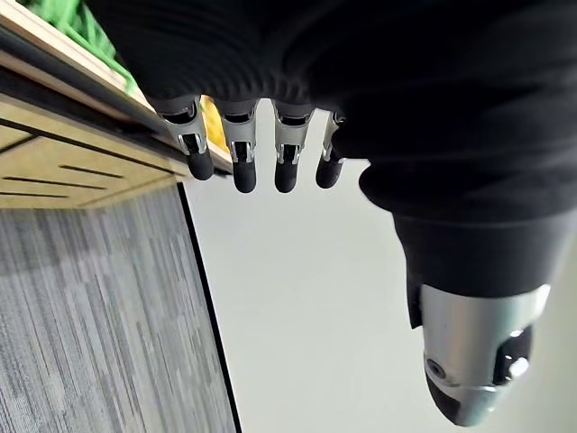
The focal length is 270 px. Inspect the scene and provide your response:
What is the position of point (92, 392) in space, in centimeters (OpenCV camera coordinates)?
(-60.6, 50.0, 81.5)

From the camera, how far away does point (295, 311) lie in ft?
3.944

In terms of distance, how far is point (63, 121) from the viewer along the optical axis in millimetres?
309

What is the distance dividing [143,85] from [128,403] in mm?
1186

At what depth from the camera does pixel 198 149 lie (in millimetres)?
147

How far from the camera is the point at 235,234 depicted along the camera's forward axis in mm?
1195

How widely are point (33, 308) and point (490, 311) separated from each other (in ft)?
3.218

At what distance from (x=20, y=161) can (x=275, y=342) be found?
1098 mm

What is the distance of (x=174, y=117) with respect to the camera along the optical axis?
4.49 inches

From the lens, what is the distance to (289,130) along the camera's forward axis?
0.146 meters

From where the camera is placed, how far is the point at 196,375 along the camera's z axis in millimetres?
1331

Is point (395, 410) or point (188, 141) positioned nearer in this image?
point (188, 141)

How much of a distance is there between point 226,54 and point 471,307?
89mm

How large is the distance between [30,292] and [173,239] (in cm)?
65.8

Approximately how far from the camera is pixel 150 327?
42.76 inches

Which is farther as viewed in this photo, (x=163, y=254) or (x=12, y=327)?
(x=163, y=254)

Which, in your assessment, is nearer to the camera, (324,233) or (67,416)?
(67,416)

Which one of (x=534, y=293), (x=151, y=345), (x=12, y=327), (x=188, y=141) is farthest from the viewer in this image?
(x=151, y=345)

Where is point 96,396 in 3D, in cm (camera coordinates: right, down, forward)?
(-59.9, 51.7, 82.5)

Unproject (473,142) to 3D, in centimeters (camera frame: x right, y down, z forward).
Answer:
(3.5, -1.6, 5.3)

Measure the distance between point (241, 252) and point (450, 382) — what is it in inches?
45.27

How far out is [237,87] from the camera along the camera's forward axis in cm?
7.6

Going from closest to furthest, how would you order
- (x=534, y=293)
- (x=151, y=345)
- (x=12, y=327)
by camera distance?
(x=534, y=293), (x=12, y=327), (x=151, y=345)
